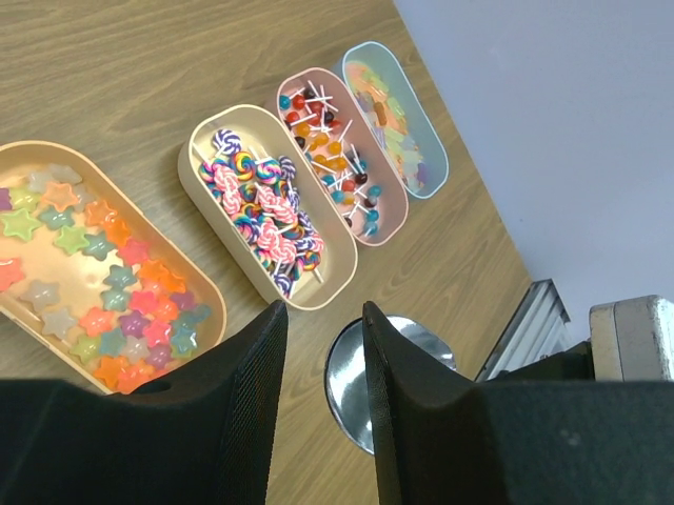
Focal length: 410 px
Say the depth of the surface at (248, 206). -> ~0.373 metres.
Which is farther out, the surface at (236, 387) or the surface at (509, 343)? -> The surface at (509, 343).
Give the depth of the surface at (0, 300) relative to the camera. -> ~0.268 metres.
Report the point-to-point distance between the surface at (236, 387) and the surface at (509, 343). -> ~0.622 metres.
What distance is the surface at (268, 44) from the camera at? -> ~0.436 metres.
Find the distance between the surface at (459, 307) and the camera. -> ~0.567 metres.
